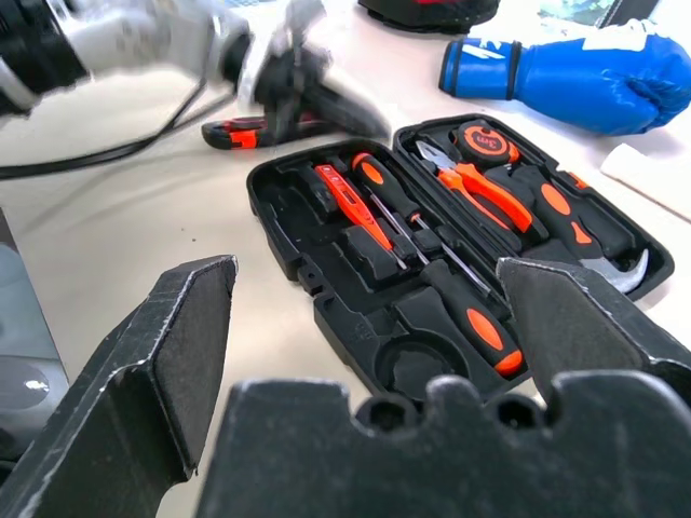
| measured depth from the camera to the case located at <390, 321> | 11.0 inches |
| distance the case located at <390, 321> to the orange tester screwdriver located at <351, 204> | 4.1 inches |
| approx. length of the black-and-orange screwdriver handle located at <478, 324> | 3.6 inches |
